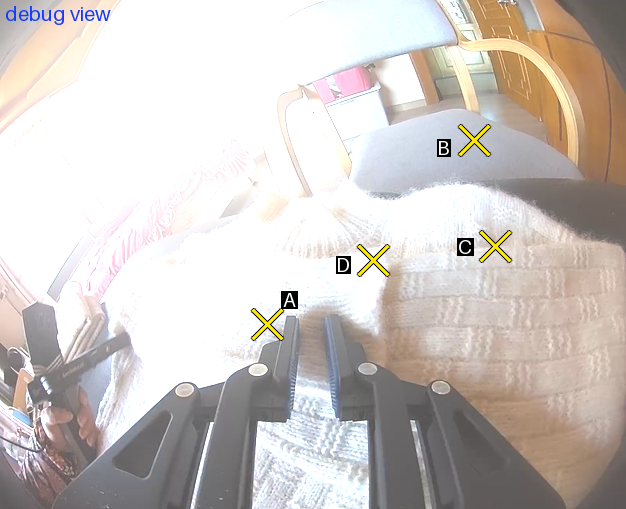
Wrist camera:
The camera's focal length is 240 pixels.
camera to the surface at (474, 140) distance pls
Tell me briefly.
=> Its depth is about 32.3 cm.
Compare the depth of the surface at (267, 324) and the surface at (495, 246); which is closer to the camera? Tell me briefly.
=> The surface at (495, 246).
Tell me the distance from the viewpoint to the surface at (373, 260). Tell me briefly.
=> Its depth is about 11.9 cm.
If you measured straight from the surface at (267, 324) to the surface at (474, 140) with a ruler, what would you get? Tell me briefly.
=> About 46.1 cm apart.
